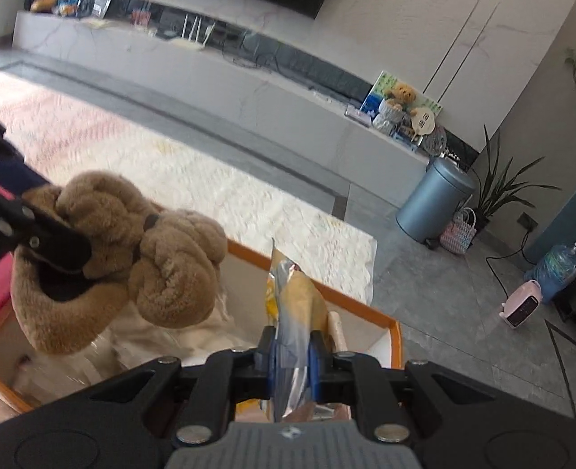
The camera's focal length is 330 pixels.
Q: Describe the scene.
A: A robot's gripper holds a fuzzy brown plush toy beside an open box with a crinkly, shiny packet in it. Behind the box is a pale surface, and farther back there is a grey floor with a cylindrical bin and a potted plant. More soft toys sit on a ledge in the background.
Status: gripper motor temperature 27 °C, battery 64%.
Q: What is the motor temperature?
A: 27 °C
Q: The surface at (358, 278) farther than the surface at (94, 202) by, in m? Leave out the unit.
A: 0.37
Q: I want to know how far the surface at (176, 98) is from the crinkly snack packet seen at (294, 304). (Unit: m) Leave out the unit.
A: 1.88
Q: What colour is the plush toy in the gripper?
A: Brown
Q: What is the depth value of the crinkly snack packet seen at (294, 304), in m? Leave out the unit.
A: 0.13
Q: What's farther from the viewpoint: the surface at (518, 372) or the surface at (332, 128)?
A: surface at (332, 128)
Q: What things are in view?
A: Plush toy, box, shiny packet, bin, potted plant, gripper
